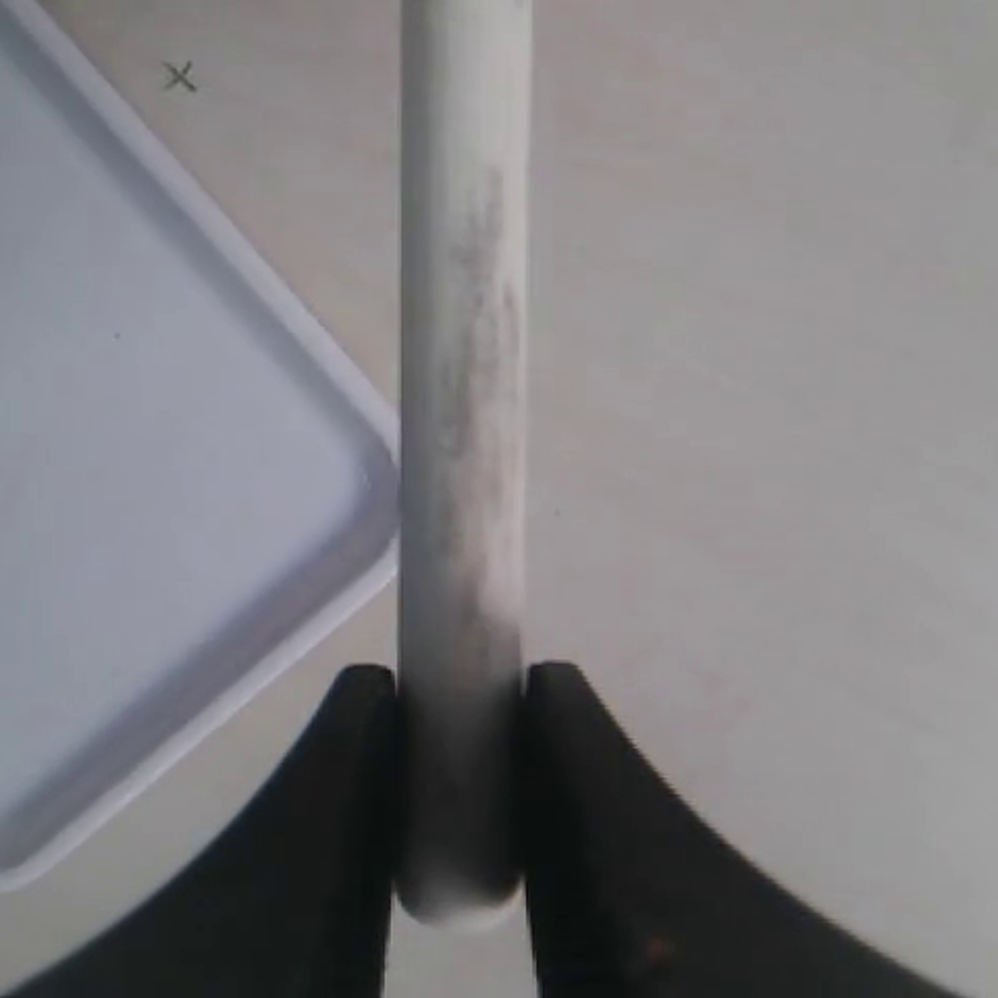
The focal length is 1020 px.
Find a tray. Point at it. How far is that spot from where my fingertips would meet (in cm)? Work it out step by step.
Where the fingertips would meet: pixel (462, 746), depth: about 12.0 cm
Tray: pixel (352, 522), depth: about 26.5 cm
Forward = object depth - fingertip depth = 26.5 - 12.0 = 14.5 cm
Right of the fingertips: about -2.7 cm
Down from the fingertips: about -1.7 cm
Straight-line distance = sqrt(forward^2 + right^2 + down^2) = sqrt(14.5^2 + (-2.7)^2 + (-1.7)^2) = 14.8 cm
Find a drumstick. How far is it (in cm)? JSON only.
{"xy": [464, 416], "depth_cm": 10.3}
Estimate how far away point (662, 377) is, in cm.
24.9
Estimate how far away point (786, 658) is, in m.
0.258
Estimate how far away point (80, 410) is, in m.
0.270
